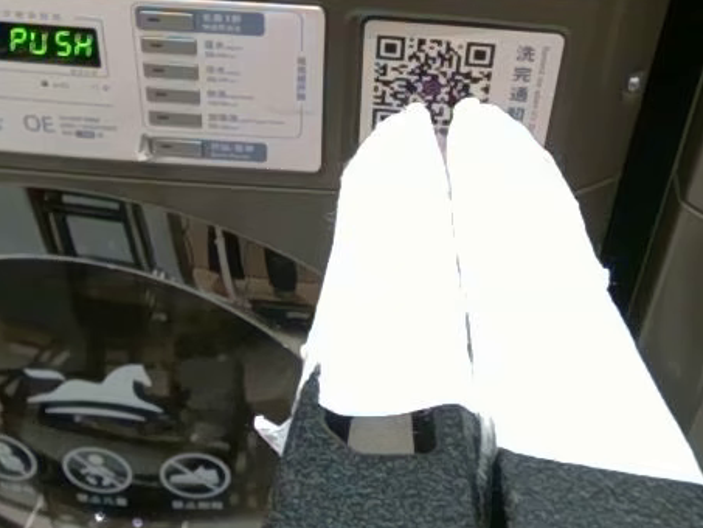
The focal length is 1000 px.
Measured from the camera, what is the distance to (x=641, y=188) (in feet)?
1.994

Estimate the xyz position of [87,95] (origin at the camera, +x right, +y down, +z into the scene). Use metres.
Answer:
(-0.141, -0.090, 0.530)

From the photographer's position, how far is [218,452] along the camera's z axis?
770 millimetres

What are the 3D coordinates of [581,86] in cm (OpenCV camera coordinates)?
(11.8, -9.3, 51.6)

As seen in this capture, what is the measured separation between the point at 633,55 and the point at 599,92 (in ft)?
0.084

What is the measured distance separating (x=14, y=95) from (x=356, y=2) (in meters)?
0.192

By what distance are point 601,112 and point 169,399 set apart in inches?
14.86

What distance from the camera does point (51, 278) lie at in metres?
0.660

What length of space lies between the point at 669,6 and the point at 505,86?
0.358 feet

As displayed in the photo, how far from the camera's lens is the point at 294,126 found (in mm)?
539

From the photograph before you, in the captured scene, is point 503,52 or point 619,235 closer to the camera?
point 503,52

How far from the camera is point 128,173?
22.27 inches

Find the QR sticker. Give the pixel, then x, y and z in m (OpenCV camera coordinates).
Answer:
[432, 76], at (0.041, -0.098, 0.515)

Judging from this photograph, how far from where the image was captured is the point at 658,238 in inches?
24.06

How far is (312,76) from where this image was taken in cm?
51.5

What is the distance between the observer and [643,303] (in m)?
0.641

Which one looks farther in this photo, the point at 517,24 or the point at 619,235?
the point at 619,235
